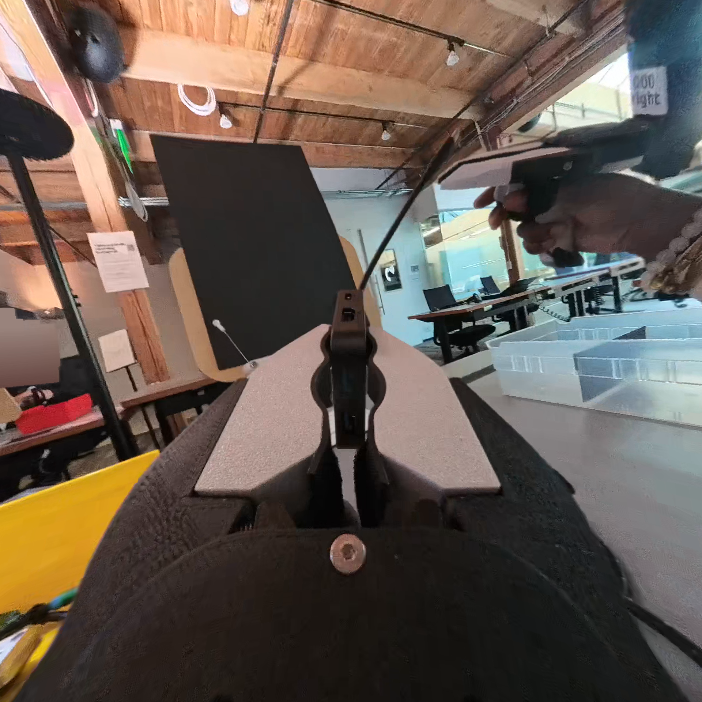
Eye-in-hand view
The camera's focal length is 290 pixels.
closer: the point at [222, 105] or the point at [67, 60] ... the point at [67, 60]
the point at [323, 170] depth estimate ... 16.0 ft
measured depth of the point at [140, 37] ... 7.6 ft
depth reading for the point at [487, 70] ... 12.0 ft
depth at the point at [204, 65] ... 8.3 ft
lens-to-point at [510, 242] distance ... 14.4 ft
3D dist the point at [323, 170] to the point at [487, 70] ... 8.3 ft
